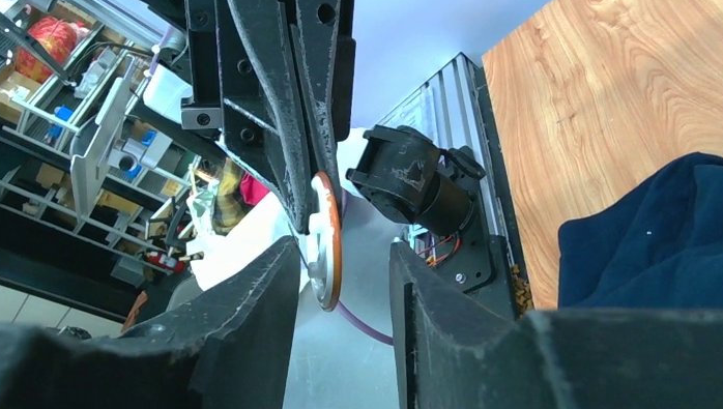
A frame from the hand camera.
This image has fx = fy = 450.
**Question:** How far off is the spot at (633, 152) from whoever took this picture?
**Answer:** 15.3 in

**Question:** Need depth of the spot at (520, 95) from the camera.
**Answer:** 21.4 in

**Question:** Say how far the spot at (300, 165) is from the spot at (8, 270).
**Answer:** 164.5 in

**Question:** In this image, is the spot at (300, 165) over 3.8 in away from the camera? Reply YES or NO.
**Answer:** YES

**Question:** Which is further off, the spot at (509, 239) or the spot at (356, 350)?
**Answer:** the spot at (356, 350)

